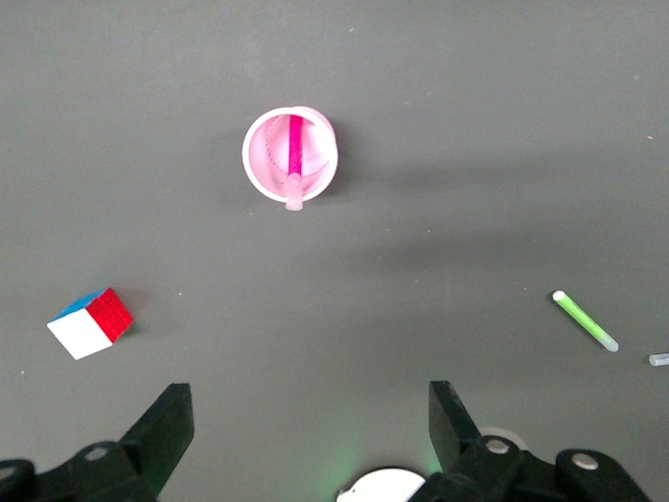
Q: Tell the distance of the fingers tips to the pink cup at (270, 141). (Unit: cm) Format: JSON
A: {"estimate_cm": 36.7}
